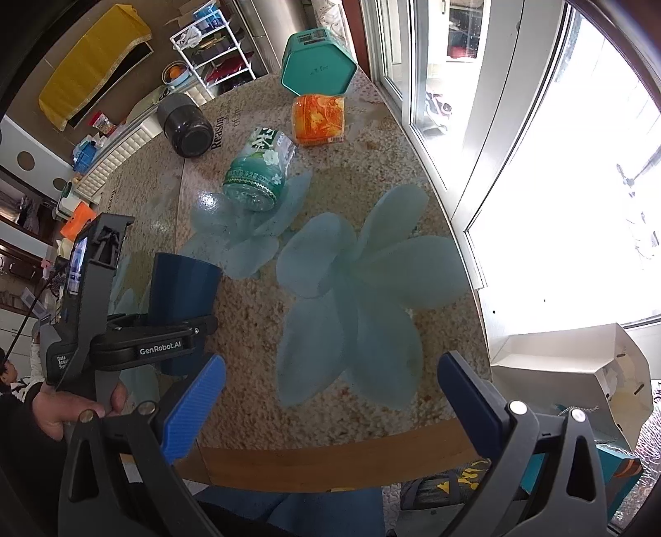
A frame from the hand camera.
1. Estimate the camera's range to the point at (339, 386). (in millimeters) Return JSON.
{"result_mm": 218}
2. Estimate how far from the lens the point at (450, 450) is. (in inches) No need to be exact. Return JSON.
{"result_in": 7}
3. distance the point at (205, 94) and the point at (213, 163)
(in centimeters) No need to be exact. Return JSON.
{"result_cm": 157}
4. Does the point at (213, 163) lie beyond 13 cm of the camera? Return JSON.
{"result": true}
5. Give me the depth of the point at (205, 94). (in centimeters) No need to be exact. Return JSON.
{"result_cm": 121}
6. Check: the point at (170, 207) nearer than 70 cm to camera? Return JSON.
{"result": true}
